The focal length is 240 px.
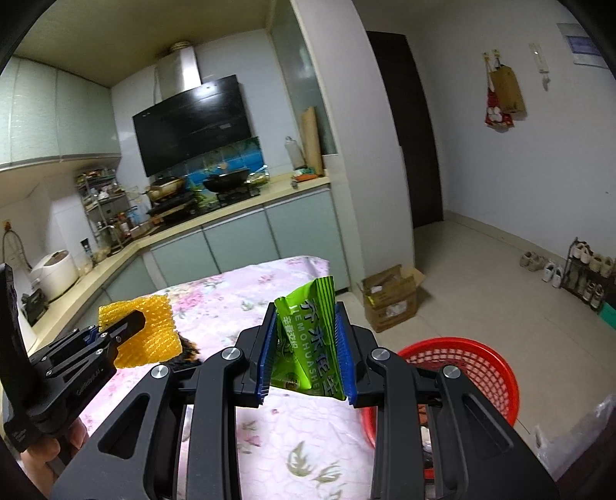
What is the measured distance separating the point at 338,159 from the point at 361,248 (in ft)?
1.458

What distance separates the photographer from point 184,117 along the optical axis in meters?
1.307

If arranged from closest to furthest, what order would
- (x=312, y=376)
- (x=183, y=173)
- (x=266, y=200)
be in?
(x=312, y=376) → (x=266, y=200) → (x=183, y=173)

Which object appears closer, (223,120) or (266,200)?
(266,200)

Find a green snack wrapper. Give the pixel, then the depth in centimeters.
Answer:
(312, 346), 10.0 centimeters

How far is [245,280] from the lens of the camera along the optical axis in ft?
1.899

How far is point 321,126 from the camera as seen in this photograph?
42.98 inches

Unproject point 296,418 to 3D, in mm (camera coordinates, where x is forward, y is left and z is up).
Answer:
(227, 11, -192)

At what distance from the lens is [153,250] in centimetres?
118.0

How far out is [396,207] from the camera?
3.650ft

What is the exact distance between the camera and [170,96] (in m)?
1.254

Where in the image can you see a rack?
[585,269]

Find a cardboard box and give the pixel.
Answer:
[389,300]

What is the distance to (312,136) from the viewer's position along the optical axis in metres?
1.189

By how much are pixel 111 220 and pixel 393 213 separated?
68.81 inches

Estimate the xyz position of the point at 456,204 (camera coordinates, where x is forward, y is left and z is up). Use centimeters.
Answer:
(201.4, -151.8, 49.0)

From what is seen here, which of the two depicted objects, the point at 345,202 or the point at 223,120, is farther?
the point at 223,120

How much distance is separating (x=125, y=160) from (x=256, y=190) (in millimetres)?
1163

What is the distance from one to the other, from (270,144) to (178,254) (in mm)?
1025

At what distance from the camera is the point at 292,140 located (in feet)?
5.285
